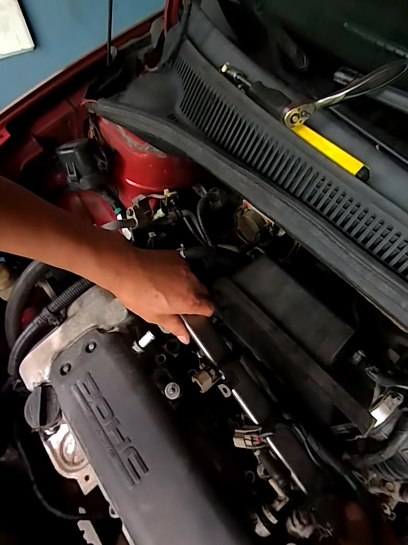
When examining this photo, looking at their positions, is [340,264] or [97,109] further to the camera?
[97,109]

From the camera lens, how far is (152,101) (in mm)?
524

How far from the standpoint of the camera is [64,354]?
0.454m

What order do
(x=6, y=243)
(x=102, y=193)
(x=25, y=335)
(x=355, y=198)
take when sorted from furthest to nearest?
1. (x=102, y=193)
2. (x=25, y=335)
3. (x=355, y=198)
4. (x=6, y=243)

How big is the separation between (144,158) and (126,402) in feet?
1.344

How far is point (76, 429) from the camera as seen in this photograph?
16.05 inches

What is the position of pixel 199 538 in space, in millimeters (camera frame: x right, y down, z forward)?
(-5, 282, 344)

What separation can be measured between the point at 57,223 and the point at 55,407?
285 mm

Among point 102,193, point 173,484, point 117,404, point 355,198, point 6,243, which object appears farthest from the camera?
point 102,193

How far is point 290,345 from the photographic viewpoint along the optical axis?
34.8 centimetres

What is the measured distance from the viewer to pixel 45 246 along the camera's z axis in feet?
0.975

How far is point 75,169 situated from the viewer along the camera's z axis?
0.573 m

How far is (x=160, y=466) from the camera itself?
14.64 inches

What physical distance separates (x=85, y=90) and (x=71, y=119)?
0.061 meters

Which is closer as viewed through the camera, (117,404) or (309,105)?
(309,105)

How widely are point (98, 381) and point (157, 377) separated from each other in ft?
0.254

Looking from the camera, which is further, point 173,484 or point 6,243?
point 173,484

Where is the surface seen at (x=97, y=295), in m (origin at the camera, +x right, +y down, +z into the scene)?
(-0.163, 0.034, 0.481)

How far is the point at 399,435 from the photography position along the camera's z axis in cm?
34.2

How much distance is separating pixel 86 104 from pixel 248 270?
40.4 cm

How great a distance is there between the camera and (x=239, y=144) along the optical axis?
425 mm

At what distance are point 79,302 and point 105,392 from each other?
0.485 feet

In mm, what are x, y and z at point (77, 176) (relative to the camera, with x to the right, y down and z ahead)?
(-241, -183, 581)
